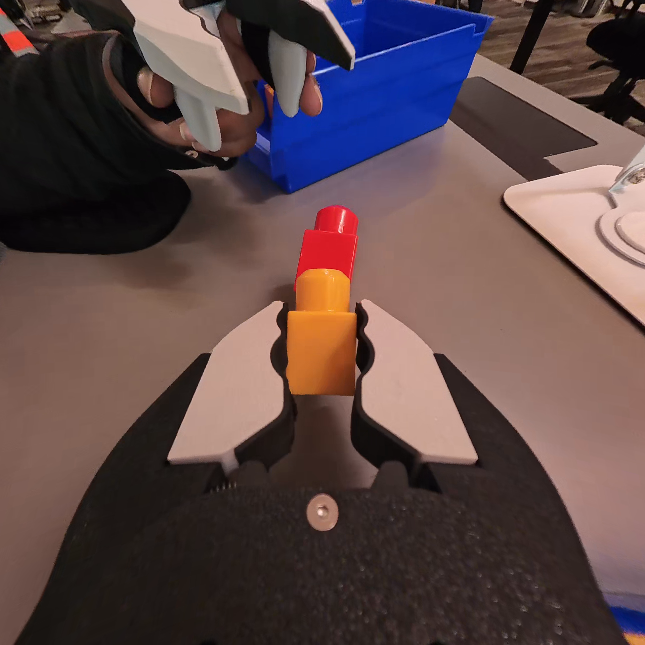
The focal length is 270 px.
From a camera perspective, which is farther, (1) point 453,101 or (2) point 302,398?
(1) point 453,101

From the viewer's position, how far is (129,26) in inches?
4.36

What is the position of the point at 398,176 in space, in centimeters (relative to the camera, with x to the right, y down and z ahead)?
(9.1, -17.4, 32.1)

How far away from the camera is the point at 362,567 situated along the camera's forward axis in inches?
1.70

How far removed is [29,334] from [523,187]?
0.485 m

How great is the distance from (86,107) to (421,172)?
31.8 centimetres

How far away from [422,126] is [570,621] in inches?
17.49

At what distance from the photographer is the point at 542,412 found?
0.572ft

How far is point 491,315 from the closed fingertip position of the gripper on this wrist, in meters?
0.152

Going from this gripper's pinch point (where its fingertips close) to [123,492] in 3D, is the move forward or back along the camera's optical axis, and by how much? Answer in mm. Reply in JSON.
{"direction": "back", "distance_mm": 88}

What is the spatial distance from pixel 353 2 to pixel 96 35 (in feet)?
1.963

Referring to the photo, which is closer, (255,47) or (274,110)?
(255,47)

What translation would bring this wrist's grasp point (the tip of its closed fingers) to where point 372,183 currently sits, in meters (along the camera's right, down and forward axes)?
(0.058, -0.152, 0.170)

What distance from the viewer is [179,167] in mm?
252

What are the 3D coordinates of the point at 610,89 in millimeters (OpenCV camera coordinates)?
(1600, -1292, 1503)

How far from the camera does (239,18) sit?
14.7 cm

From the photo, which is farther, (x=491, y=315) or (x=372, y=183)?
(x=372, y=183)

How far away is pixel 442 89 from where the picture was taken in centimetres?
32.8

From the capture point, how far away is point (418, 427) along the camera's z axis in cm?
6.9

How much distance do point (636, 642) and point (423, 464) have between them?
6.01 inches

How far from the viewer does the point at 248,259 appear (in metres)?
0.256

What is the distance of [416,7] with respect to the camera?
34.6cm

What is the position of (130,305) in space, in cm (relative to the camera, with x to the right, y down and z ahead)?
(-16.4, -1.4, 23.1)

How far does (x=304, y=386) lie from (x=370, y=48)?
1.787ft

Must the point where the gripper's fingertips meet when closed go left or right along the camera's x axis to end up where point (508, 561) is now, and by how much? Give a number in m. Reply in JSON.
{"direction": "right", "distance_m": 0.030}

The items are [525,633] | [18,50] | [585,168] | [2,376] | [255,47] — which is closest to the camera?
[525,633]

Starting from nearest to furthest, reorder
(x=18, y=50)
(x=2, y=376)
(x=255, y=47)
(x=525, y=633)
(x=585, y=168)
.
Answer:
(x=525, y=633) < (x=255, y=47) < (x=2, y=376) < (x=585, y=168) < (x=18, y=50)
